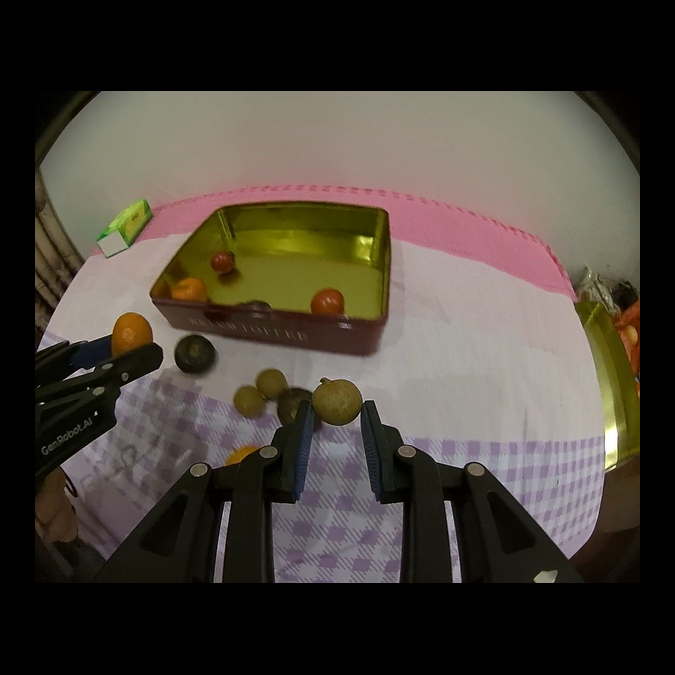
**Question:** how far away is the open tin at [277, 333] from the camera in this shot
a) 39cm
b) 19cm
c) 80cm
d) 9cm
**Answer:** b) 19cm

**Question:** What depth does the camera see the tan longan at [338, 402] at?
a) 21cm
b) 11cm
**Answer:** b) 11cm

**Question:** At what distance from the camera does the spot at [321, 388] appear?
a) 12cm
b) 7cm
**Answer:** a) 12cm

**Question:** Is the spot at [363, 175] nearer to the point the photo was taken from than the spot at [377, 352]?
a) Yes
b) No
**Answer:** b) No

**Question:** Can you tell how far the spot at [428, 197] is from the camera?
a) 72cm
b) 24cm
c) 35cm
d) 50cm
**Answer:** c) 35cm

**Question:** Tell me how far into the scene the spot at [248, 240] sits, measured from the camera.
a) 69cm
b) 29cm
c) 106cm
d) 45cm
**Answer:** b) 29cm

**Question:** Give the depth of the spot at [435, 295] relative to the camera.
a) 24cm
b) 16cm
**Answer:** a) 24cm

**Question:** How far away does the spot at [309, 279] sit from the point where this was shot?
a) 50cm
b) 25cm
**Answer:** b) 25cm

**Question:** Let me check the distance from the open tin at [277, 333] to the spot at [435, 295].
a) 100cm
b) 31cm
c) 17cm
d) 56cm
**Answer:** c) 17cm

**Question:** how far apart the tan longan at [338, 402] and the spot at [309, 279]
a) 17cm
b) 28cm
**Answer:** a) 17cm

